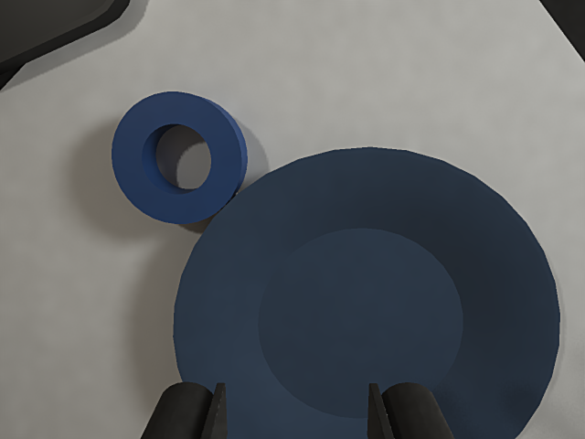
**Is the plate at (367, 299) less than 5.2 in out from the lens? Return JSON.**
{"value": false}

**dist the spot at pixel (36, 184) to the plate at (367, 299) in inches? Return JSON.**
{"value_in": 7.1}

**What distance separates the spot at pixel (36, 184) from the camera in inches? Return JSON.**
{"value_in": 8.9}

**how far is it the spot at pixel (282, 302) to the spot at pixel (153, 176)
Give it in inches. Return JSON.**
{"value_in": 3.6}

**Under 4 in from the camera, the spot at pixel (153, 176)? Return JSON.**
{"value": false}

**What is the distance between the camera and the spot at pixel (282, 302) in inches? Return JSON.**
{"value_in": 9.1}

